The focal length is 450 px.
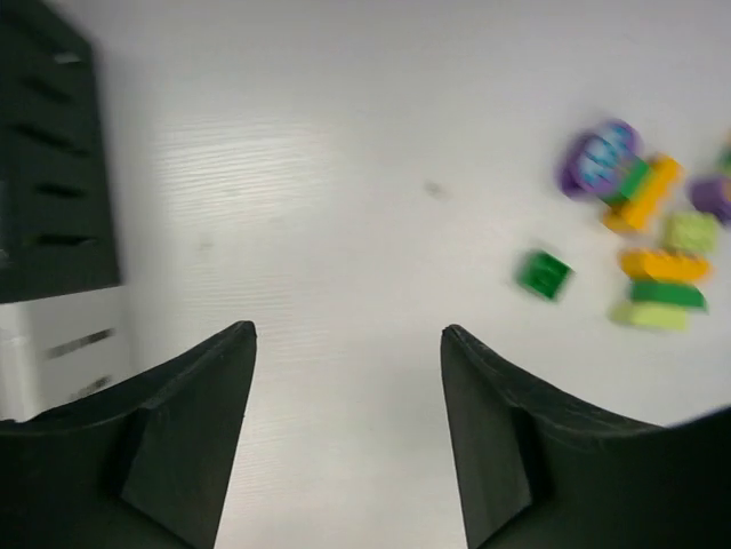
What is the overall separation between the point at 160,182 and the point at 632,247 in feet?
1.319

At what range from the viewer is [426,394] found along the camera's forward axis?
0.382m

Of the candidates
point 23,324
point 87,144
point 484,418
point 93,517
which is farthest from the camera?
point 87,144

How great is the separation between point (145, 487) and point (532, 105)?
394 mm

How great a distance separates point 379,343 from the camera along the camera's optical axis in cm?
37.6

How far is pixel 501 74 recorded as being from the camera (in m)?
0.370

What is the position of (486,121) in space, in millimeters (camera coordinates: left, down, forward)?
(-104, -133, 371)

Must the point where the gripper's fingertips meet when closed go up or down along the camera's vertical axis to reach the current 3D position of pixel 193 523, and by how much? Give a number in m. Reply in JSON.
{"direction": "down", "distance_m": 0.037}

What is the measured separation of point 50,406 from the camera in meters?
0.245

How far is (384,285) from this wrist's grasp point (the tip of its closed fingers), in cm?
22.5

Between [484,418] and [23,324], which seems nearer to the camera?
[484,418]

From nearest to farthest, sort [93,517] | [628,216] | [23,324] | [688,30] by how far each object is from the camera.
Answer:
[93,517] < [23,324] < [628,216] < [688,30]

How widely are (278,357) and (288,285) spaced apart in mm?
60

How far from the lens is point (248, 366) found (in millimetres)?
144

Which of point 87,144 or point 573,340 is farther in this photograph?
point 573,340

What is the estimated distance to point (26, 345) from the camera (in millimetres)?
233

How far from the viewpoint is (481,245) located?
1.238ft

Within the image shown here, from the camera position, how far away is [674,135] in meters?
0.384

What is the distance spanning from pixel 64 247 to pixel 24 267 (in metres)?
0.042

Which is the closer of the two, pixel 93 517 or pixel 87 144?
pixel 93 517

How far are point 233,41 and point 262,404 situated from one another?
0.294 m

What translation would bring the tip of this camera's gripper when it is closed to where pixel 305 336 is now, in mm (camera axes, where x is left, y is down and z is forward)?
(40, 29, 221)

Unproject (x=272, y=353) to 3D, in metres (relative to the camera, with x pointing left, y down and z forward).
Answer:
(0.073, 0.060, 0.369)

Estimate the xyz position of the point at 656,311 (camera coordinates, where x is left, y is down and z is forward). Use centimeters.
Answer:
(-24.2, 2.4, 36.1)

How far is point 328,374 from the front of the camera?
0.374 m

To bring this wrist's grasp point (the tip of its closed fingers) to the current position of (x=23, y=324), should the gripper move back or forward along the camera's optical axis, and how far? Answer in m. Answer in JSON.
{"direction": "forward", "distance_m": 0.082}

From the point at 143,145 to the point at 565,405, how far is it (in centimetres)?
36.6
